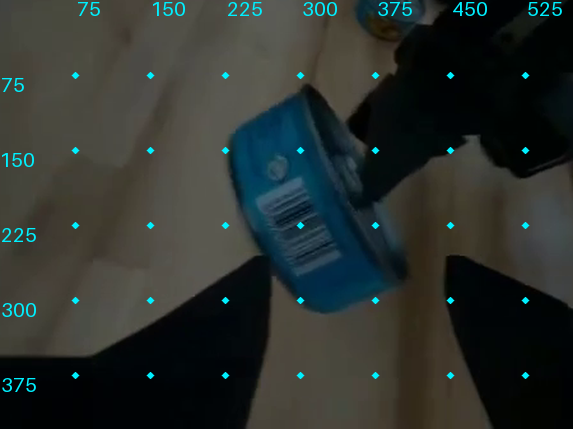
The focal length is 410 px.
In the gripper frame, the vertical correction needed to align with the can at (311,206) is 1 centimetre up.
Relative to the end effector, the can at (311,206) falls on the left.
